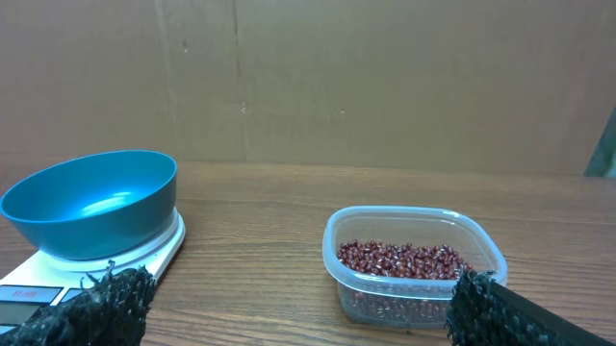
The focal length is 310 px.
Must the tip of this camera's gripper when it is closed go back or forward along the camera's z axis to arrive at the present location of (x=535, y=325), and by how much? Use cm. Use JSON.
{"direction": "back", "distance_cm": 3.1}

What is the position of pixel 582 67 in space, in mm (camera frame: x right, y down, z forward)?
(455, -171, 509)

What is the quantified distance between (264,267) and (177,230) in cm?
12.1

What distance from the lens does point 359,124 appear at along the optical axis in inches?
23.42

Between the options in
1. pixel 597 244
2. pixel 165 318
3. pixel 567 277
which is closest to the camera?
pixel 165 318

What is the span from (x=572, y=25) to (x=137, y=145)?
0.82 metres

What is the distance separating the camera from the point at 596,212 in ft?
1.55

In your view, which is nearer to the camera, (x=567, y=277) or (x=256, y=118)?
(x=567, y=277)

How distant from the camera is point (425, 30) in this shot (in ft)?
1.69

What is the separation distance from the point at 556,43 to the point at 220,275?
2.015 feet

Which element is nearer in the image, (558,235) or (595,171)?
(558,235)

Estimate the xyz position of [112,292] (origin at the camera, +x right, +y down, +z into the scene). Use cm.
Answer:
(-4.7, 3.0, 7.6)

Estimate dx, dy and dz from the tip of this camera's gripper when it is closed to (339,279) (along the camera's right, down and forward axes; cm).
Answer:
(2.9, 5.6, 16.7)

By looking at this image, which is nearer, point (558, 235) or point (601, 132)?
point (558, 235)

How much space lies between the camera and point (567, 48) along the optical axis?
50.0 centimetres

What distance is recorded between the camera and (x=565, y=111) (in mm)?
542

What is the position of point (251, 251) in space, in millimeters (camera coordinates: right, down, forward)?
(-68, 101, 394)

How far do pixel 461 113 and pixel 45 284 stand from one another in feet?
2.10

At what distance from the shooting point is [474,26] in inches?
19.81

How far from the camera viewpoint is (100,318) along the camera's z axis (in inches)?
2.83

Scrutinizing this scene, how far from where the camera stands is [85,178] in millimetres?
399

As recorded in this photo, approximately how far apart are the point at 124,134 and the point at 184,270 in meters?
0.42

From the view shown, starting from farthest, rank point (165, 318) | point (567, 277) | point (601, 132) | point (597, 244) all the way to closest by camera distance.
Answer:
point (601, 132), point (597, 244), point (567, 277), point (165, 318)

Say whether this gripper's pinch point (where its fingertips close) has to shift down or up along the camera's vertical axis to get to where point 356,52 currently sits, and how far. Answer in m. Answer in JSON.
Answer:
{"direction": "up", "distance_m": 0.242}

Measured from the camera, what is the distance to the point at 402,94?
1.848 ft

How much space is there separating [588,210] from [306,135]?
1.563 ft

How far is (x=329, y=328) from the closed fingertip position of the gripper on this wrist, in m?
0.23
